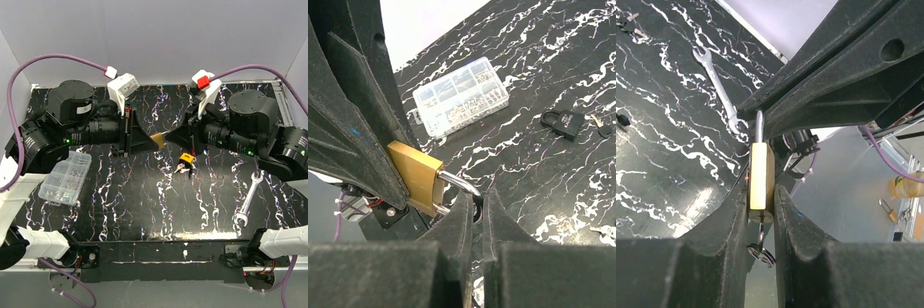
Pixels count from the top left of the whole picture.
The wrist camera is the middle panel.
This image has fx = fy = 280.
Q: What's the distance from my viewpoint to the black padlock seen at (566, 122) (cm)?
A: approx. 56.9 centimeters
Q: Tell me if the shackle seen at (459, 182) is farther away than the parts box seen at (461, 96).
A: no
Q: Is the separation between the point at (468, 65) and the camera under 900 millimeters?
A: yes
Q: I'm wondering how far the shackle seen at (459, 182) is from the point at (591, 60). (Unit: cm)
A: approx. 62.9 centimeters
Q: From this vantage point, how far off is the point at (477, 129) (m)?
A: approx. 0.647 meters
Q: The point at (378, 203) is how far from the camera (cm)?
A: approx. 63.5 centimeters
